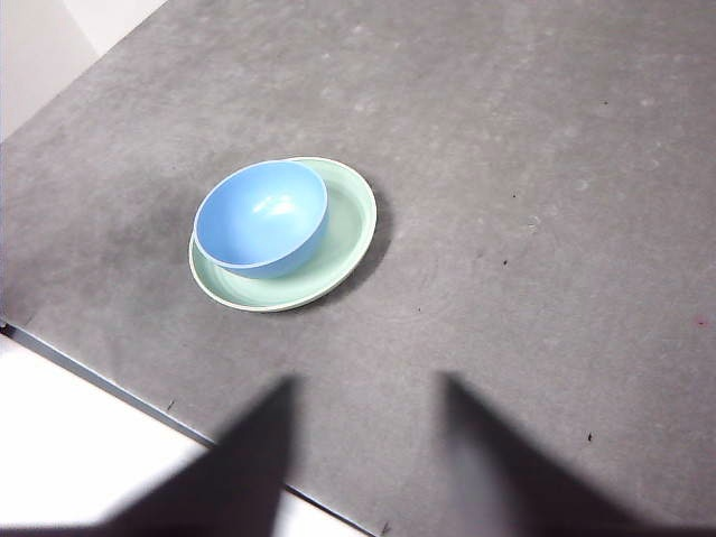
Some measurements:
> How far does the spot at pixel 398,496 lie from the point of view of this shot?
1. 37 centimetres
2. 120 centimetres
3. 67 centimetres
1
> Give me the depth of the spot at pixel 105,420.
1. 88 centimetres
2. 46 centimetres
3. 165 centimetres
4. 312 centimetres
2
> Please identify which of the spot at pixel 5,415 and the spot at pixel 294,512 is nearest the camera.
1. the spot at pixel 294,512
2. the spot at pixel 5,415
1
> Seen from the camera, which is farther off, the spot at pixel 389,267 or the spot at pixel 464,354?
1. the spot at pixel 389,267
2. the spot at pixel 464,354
1
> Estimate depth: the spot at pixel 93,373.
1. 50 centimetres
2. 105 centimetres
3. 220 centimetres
1
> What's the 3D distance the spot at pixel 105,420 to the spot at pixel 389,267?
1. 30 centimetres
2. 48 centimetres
1
